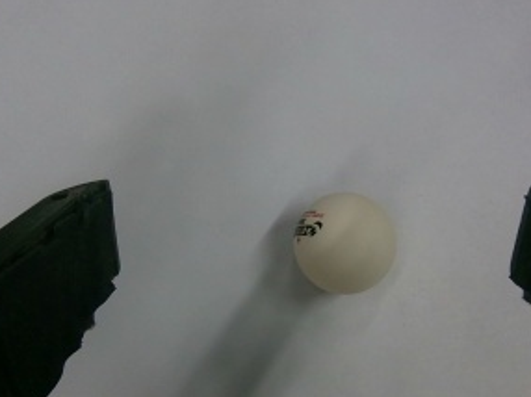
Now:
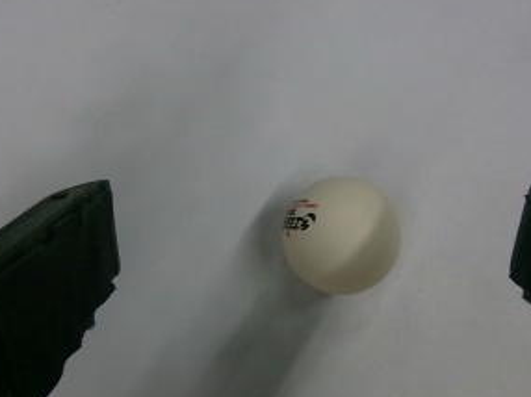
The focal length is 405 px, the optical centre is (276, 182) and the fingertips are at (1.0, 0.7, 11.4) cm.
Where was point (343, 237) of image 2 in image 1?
[346, 242]
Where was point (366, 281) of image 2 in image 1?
[368, 281]
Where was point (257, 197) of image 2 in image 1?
[270, 211]
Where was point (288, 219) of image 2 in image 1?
[298, 228]
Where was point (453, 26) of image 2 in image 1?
[446, 58]
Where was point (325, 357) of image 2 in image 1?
[329, 351]
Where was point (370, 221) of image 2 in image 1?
[370, 228]
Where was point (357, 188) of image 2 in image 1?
[359, 201]
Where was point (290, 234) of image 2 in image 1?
[300, 240]
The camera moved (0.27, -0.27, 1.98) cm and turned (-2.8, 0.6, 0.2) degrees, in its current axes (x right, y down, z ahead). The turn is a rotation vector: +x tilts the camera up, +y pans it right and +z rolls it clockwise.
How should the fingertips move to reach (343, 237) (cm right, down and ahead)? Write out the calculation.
Match in image 1: (346, 242)
Lens distortion: small
Corrected for the turn = (346, 242) rotated by (2.8, -0.6, -0.2) degrees = (341, 222)
Parallax in y = 222 − 237 = -15 px
Pixels from centre = 222 − 182 = 40 px
Depth = (focal length × move down − pixels from centre × move ahead) / parallax = (405 × (-0.27) − 40 × 1.98) / (-15) = (-109.35 − 79.2) / (-15) = -188.55 / (-15) = 12.6 cm
Right of the camera = (x − centre x) × depth / focal length = (343 − 276) × 12.6 / 405 = 2.1 cm
Down from the camera = (y − centre y) × depth / focal length = (237 − 182) × 12.6 / 405 = 1.7 cm
Offset = (right, down, depth) − fingertips = (2.1, 1.7, 12.6) − (1.0, 0.7, 11.4) = (1.1, 1.0, 1.2) cm
Is that point where the fingertips would close? maybe
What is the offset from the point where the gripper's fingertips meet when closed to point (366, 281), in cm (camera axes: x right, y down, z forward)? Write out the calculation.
Match in image 1: (368, 281)
Lens distortion: small
Corrected for the turn = (368, 281) rotated by (2.8, -0.6, -0.2) degrees = (363, 260)
Parallax in y = 260 − 281 = -21 px
Pixels from centre = 260 − 182 = 78 px
Depth = (focal length × move down − pixels from centre × move ahead) / parallax = (405 × (-0.27) − 78 × 1.98) / (-21) = (-109.35 − 154.44) / (-21) = -263.79 / (-21) = 12.6 cm
Right of the camera = (x − centre x) × depth / focal length = (366 − 276) × 12.6 / 405 = 2.8 cm
Down from the camera = (y − centre y) × depth / focal length = (281 − 182) × 12.6 / 405 = 3.1 cm
Offset = (right, down, depth) − fingertips = (2.8, 3.1, 12.6) − (1.0, 0.7, 11.4) = (1.8, 2.4, 1.2) cm
Is that point where the fingertips would close? no
